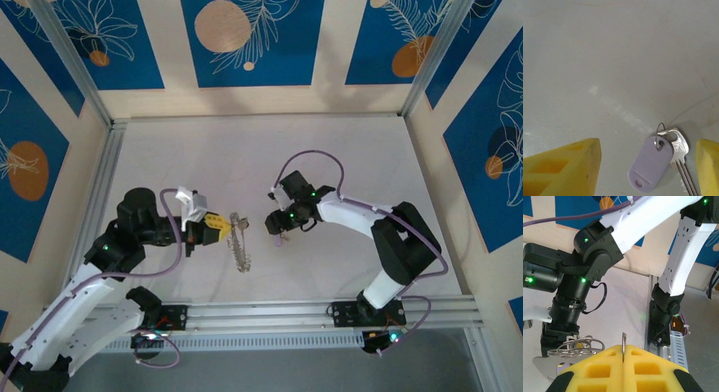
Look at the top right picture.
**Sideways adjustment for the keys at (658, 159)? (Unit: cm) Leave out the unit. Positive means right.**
+0.8

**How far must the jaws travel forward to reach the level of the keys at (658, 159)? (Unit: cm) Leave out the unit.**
2.6

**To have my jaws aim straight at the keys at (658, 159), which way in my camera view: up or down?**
down

